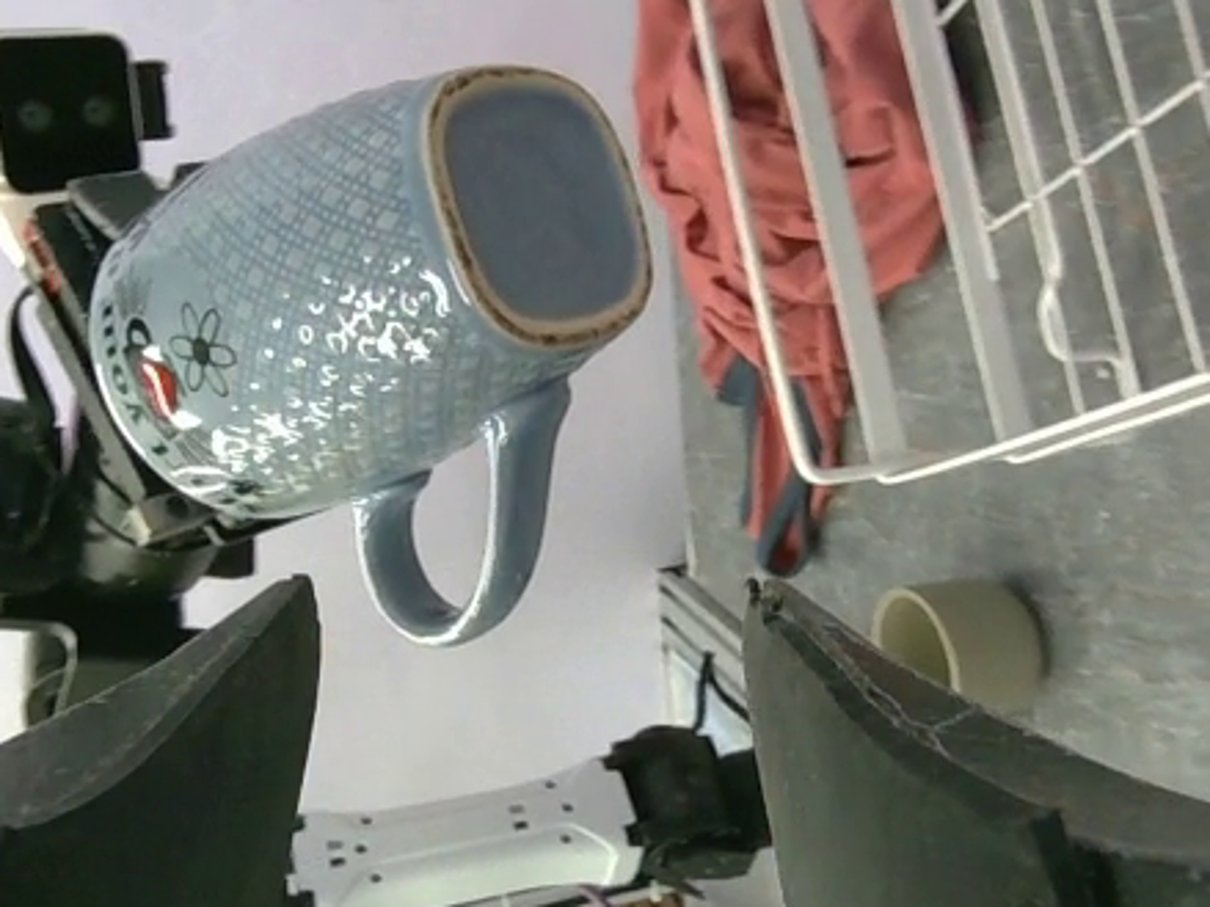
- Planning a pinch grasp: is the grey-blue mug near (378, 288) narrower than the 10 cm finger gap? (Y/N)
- Y
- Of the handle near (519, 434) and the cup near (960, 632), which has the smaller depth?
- The handle is closest.
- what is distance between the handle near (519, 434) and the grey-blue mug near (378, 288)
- Close to 3.4 cm.
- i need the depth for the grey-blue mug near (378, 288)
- Estimated at 15.1 cm.
